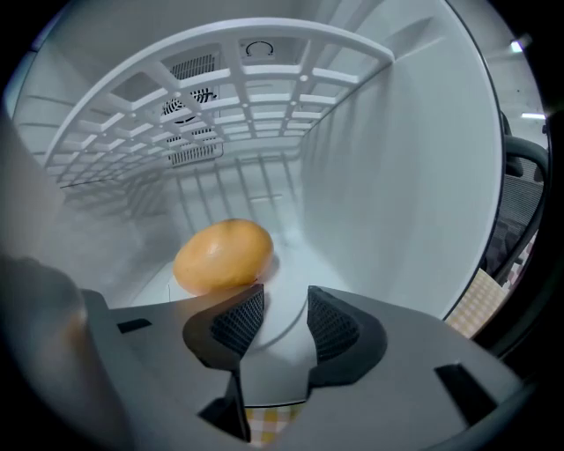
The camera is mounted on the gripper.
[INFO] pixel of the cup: not in the image
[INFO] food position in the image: (222, 255)
